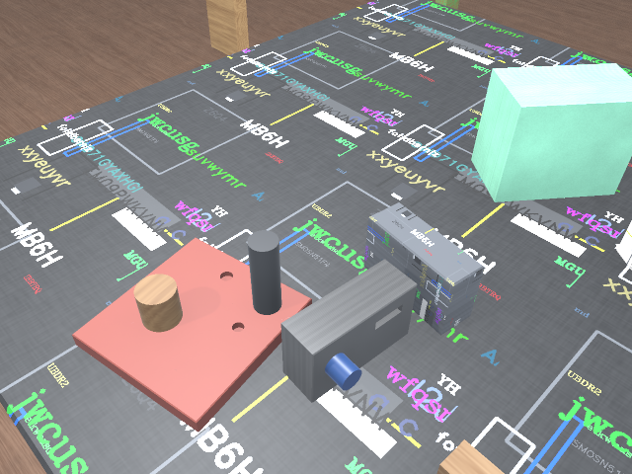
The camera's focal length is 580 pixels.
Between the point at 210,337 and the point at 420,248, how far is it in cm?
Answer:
~11.0 cm
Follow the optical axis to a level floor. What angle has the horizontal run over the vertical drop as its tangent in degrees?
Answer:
~48 degrees
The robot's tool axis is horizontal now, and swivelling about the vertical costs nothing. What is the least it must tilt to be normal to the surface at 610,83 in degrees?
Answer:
~90 degrees
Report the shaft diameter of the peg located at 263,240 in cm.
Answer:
~1.5 cm
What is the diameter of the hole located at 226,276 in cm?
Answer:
~0.7 cm
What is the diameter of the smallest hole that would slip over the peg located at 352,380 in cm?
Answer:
~1.1 cm
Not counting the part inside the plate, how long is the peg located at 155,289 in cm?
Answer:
~2.0 cm
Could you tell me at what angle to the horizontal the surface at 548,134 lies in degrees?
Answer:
~90 degrees
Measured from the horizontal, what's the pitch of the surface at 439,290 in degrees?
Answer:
~90 degrees
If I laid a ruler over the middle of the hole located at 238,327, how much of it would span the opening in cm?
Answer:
~0.6 cm
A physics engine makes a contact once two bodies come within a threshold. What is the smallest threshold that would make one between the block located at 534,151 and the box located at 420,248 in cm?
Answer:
~8.4 cm
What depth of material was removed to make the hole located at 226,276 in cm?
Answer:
~0.3 cm
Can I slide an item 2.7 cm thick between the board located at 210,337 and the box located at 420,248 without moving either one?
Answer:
yes
